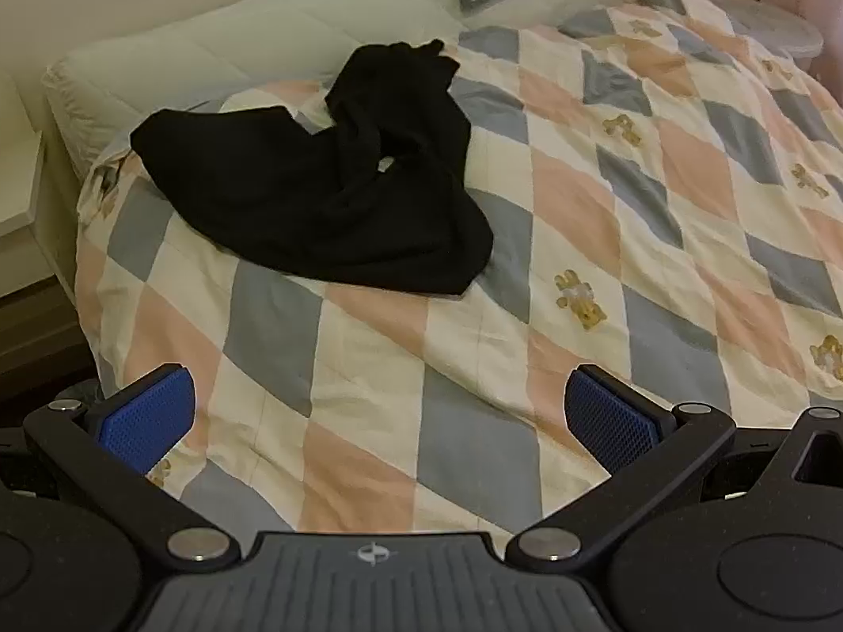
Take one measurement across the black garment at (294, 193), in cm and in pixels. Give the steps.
Actual size: about 38.5 cm
Edges: (183, 216), (465, 159)
Size in pixels = sqrt((465 - 183)^2 + (216 - 159)^2) = 288 px
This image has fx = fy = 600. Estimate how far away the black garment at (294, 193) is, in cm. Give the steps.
Distance from the camera = focal length * actual size / size in pixels = 600 * 38.5 / 288 = 80.2 cm
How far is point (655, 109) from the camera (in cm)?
89.5
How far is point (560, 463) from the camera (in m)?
0.53
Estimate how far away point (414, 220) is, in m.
0.71
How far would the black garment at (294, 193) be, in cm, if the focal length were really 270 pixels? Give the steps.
Distance from the camera = focal length * actual size / size in pixels = 270 * 38.5 / 288 = 36.1 cm
